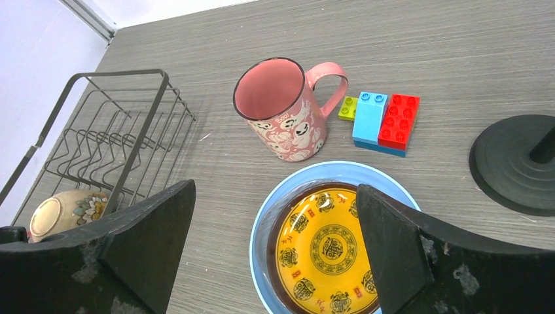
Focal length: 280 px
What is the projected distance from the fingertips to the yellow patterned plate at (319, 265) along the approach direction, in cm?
2.6cm
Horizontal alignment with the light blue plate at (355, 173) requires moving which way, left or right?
right
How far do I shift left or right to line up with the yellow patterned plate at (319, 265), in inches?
right by 1.9in
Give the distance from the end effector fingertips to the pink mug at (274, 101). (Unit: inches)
9.7in
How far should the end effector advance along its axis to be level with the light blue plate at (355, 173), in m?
0.116m
